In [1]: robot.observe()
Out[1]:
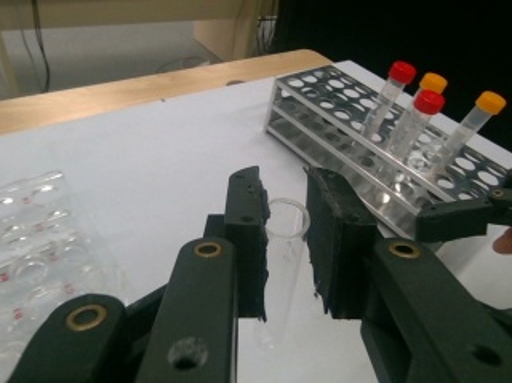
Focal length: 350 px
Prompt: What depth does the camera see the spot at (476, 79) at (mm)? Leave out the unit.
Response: 1010

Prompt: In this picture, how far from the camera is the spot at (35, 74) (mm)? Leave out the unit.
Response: 1561

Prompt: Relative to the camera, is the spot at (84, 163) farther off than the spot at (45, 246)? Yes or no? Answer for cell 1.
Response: Yes.

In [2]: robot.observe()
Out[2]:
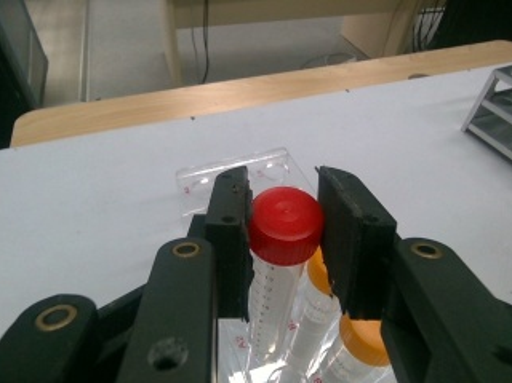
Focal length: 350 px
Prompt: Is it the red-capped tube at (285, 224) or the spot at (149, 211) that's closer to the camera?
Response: red-capped tube at (285, 224)

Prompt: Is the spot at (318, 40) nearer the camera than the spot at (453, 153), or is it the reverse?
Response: spot at (453, 153)

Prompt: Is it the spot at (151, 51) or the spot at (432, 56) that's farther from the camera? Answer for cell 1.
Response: spot at (151, 51)

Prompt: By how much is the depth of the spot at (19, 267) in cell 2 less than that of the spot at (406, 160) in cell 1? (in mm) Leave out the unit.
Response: 73

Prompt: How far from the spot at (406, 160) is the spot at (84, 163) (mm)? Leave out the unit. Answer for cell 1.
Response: 312

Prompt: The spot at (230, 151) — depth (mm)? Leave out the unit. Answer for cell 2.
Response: 350

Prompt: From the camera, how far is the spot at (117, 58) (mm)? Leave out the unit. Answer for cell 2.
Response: 1951

